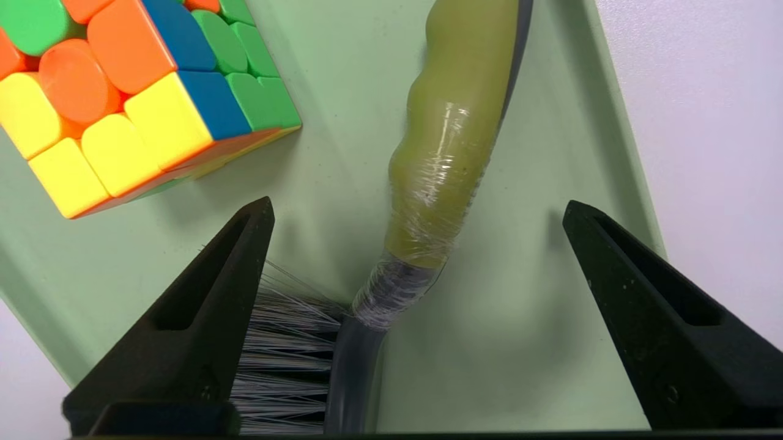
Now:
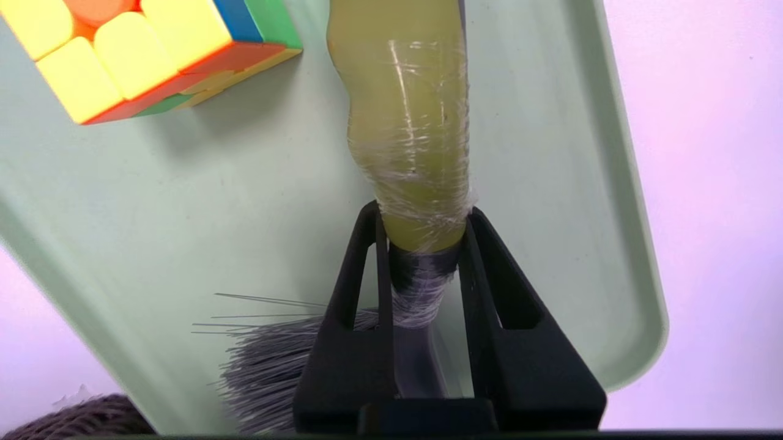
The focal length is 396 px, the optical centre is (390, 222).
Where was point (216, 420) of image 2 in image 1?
out of view
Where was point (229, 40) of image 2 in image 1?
[209, 140]
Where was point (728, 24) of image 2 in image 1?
[763, 90]
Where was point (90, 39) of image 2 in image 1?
[78, 140]
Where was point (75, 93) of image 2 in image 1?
[64, 190]
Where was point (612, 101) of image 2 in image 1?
[633, 174]
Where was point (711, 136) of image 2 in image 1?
[751, 209]
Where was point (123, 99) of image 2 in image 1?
[109, 195]
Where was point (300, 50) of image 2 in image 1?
[298, 126]
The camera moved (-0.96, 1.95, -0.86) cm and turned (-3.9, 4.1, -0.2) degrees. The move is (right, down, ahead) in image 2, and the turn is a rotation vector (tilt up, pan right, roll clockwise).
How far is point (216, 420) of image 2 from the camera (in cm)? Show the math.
Match in image 1: out of view, so can't triangulate
Depth by eye ~ 23.0 cm
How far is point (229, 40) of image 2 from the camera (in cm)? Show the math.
Match in image 1: (209, 140)
Lens distortion: small
With the camera's turn undone = (209, 140) rotated by (3.9, -4.1, 0.2) degrees = (170, 107)
Shift in y = 107 - 40 = 67 px
Pixels from centre = 107 - 222 = -115 px
Depth = (focal length * move down - pixels from centre * move ahead) / shift = (396 * 1.95 - (-115) * (-0.86)) / 67 = (772.2 - 98.9) / 67 = 673.3 / 67 = 10.0 cm
